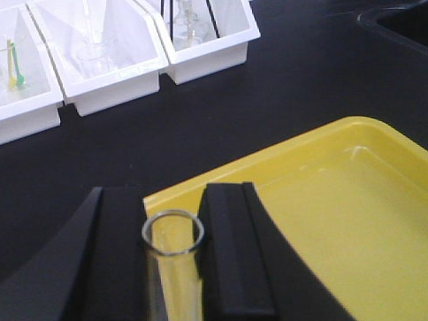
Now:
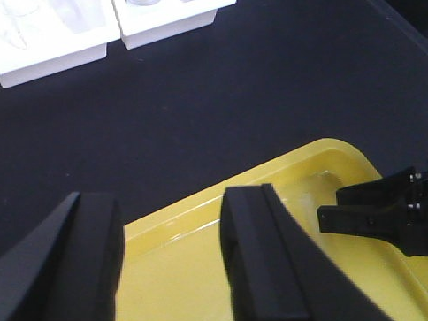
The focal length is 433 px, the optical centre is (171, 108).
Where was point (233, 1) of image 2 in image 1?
[258, 36]
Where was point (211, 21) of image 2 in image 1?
[244, 60]
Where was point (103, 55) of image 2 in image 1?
[157, 88]
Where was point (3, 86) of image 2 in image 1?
[80, 114]
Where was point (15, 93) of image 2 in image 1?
[89, 119]
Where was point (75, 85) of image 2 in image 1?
[135, 110]
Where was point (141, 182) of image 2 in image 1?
[193, 167]
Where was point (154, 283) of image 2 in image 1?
hidden
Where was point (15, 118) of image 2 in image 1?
[89, 134]
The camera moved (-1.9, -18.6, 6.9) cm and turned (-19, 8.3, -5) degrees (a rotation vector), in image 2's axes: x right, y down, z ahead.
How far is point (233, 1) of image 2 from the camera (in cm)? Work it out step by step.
Match in image 1: (258, 36)
Lens distortion: small
With the camera's turn undone = (258, 36) rotated by (19, -8.3, 5) degrees = (213, -117)
Disparity in y = -117 - 1 = -118 px
Pixels from centre = -117 - 108 = -225 px
Depth = (focal length * move down - pixels from centre * move ahead) / disparity = (433 * (-18.6) - (-225) * 6.9) / (-118) = (-8053.8 - (-1552.5)) / (-118) = -6501.3 / (-118) = 55.1 cm
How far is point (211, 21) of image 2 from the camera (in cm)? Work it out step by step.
Match in image 1: (244, 60)
Lens distortion: small
With the camera's turn undone = (244, 60) rotated by (19, -8.3, 5) degrees = (195, -90)
Disparity in y = -90 - 21 = -111 px
Pixels from centre = -90 - 108 = -198 px
Depth = (focal length * move down - pixels from centre * move ahead) / disparity = (433 * (-18.6) - (-198) * 6.9) / (-111) = (-8053.8 - (-1366.2)) / (-111) = -6687.6 / (-111) = 60.2 cm
